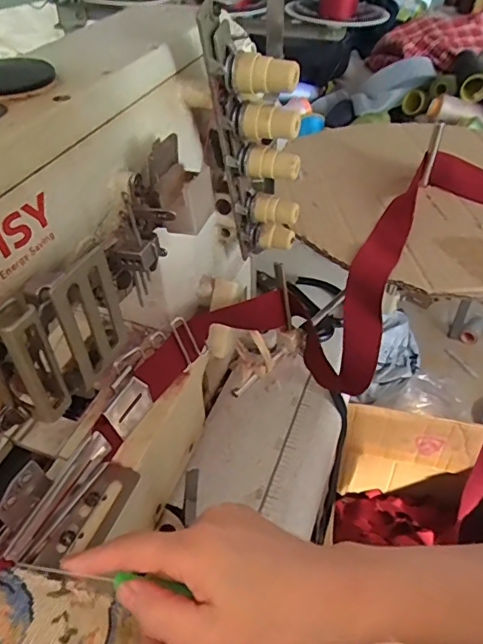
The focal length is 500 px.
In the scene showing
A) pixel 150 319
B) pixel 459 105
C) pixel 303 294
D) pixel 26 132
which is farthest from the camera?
pixel 459 105

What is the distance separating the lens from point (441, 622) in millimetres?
258

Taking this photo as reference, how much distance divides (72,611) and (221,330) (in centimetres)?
21.3

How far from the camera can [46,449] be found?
1.143 feet

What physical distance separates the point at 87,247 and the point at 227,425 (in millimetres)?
262

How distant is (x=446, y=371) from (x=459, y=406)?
13.09 inches

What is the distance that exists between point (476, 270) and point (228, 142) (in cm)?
24.0

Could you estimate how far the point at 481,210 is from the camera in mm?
488

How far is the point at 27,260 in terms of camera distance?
218 millimetres

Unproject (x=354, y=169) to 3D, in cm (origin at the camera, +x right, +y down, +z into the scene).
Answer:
(12.3, -16.6, 54.4)

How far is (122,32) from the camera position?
346 mm

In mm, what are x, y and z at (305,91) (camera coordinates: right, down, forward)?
(109, -397, 851)

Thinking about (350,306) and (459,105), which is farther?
(459,105)

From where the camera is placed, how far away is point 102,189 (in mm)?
260

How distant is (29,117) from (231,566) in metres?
0.222

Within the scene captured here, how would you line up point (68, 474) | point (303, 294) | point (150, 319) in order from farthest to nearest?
point (303, 294) → point (150, 319) → point (68, 474)

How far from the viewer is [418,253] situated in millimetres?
445

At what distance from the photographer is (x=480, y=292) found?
0.404 metres

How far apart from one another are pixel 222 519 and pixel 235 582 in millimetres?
31

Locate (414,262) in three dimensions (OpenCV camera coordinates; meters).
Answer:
(0.150, -0.052, 0.435)

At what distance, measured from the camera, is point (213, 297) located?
409 mm

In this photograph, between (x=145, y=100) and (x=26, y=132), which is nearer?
(x=26, y=132)

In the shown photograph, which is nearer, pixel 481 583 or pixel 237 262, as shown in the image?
pixel 481 583
